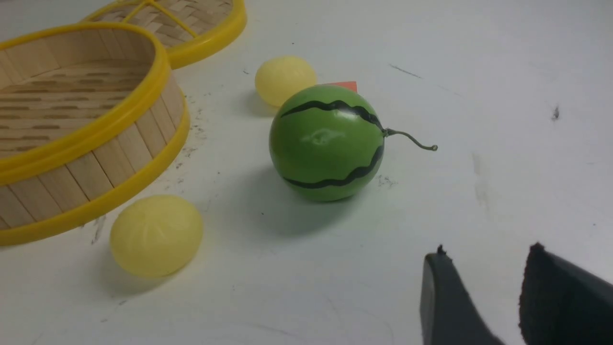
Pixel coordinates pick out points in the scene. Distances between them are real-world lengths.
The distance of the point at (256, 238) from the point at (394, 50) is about 0.266 metres.
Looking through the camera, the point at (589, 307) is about 0.085 metres away.
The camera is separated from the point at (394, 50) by 0.448 metres.
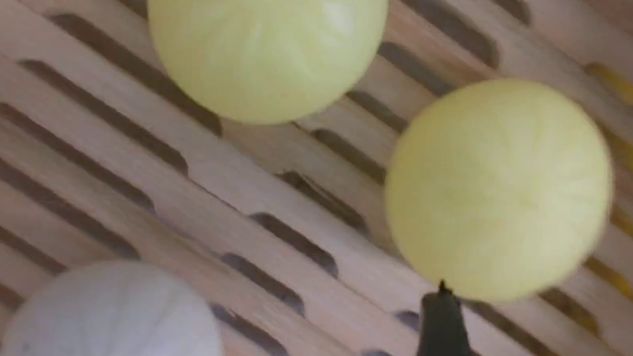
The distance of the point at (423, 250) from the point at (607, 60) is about 0.074 metres.
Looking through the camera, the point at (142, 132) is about 0.191 metres away.
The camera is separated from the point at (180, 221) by 0.194 metres.
